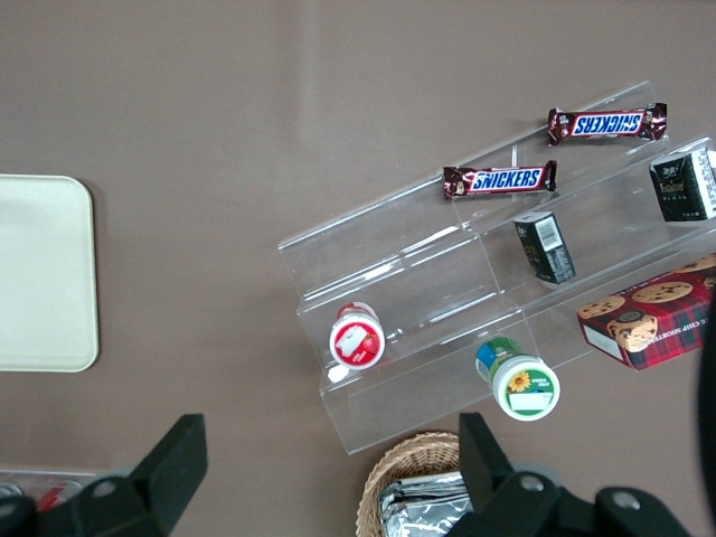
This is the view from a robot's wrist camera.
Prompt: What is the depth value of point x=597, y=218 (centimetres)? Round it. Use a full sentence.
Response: Point x=597, y=218 has a depth from the camera of 57 centimetres.

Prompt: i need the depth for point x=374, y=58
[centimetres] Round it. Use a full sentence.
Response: Point x=374, y=58 appears at a camera distance of 55 centimetres.

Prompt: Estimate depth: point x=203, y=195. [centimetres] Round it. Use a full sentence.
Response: The depth of point x=203, y=195 is 56 centimetres.

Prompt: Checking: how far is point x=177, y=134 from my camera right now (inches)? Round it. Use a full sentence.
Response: Point x=177, y=134 appears at a camera distance of 22 inches.

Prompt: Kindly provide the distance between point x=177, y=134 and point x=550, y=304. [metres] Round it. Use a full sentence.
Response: Measured in 3D, the distance from point x=177, y=134 to point x=550, y=304 is 0.48 metres.

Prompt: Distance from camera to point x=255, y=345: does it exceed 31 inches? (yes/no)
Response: No.

